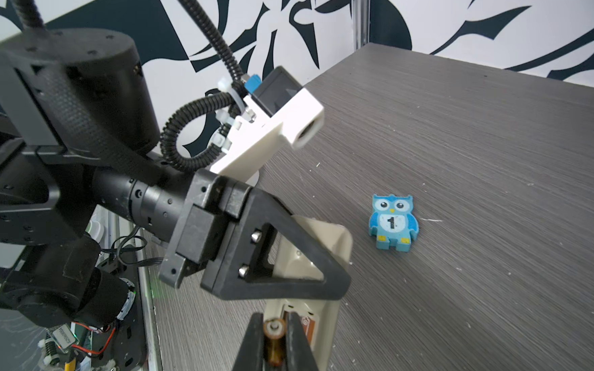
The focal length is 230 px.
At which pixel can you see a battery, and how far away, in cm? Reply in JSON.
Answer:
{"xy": [274, 343], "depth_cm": 8.0}

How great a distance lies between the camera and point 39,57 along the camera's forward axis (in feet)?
0.313

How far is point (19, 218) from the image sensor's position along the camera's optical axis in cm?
13.5

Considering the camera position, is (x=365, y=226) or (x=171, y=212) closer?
(x=171, y=212)

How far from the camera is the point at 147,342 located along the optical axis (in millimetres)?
276

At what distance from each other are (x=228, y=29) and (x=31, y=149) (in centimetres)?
49.6

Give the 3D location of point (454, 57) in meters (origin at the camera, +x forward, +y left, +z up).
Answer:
(0.553, -0.344, 0.263)

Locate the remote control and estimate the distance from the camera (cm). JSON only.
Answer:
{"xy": [336, 235], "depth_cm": 15.2}

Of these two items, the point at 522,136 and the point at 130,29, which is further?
the point at 130,29

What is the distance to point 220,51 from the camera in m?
0.157

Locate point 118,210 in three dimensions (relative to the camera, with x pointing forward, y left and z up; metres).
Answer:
(0.157, 0.135, -0.018)

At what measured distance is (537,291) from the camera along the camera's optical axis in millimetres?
243

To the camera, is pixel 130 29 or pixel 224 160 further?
pixel 130 29

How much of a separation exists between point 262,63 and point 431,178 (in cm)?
47.3

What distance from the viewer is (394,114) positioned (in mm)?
454

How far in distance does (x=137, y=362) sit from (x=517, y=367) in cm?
39.3

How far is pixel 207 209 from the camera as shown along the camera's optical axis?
0.396 feet

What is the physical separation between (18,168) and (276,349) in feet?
0.661

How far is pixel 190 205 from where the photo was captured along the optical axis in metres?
0.119
